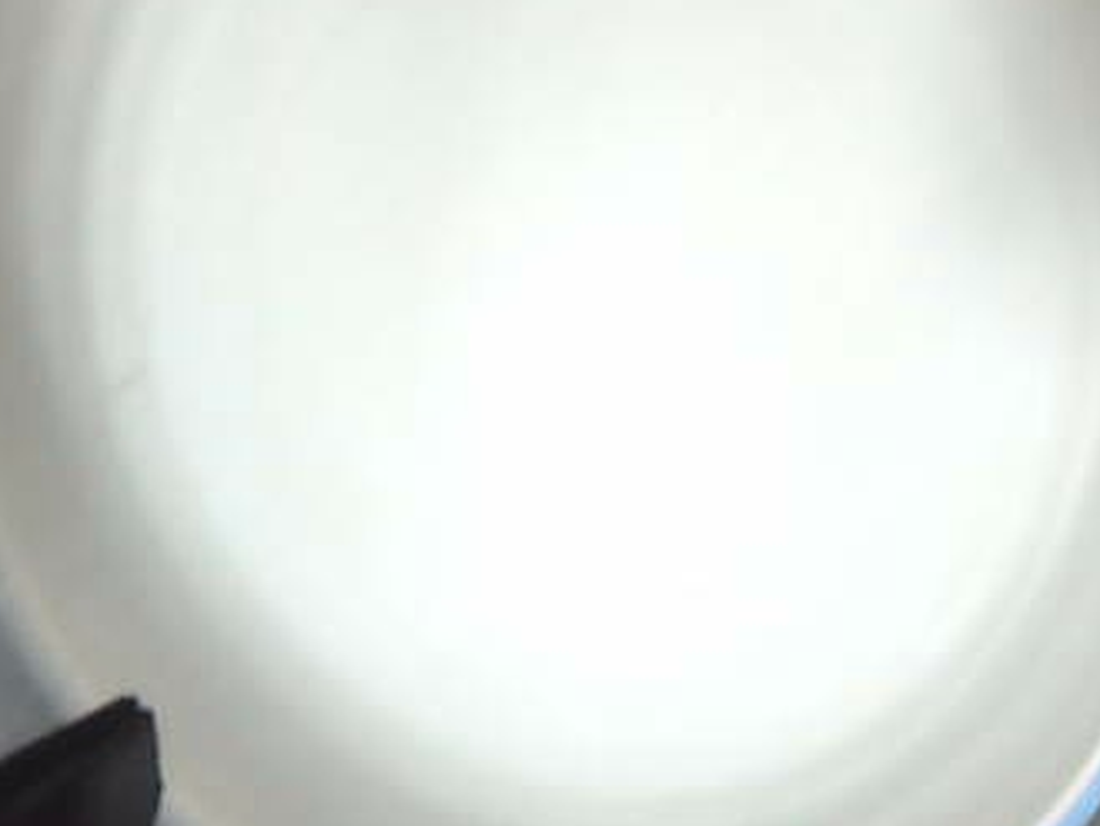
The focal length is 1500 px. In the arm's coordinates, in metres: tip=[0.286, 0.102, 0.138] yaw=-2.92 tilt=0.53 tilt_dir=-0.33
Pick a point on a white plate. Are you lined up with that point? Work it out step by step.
White plate: pixel (573, 232)
Going straight down, the gripper lands at: (1033, 521)
Offset right in the image ≈ -0.075 m
Offset up in the image ≈ 0.039 m
Image right, in the arm's axes = (cos(yaw), sin(yaw)) = (cos(-2.92), sin(-2.92)) = (-0.976, -0.220)
Image up, in the arm's axes = (-sin(yaw), cos(yaw)) = (0.220, -0.976)
Move = offset right · image right + offset up · image up = -0.075 · (-0.976, -0.220) + 0.039 · (0.220, -0.976) = (0.082, -0.022) m
Goal = tip + move = (0.286, 0.102) + (0.082, -0.022) = (0.368, 0.080) m
Distance to move = √(0.082² + (-0.022)²) = 0.085 m
Lined up (within 0.02 m)? 0.085 ≥ 0.02, so no
